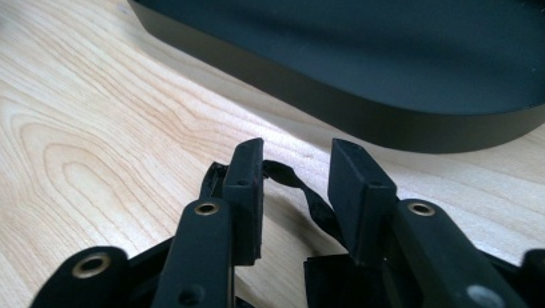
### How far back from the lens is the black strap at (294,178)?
Roughly 13.5 centimetres.

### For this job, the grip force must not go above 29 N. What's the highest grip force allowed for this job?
29 N

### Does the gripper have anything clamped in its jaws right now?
No, the jaws are open and nothing is clamped between them.

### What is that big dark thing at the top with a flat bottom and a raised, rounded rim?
A black tray

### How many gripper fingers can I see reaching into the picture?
Two fingers

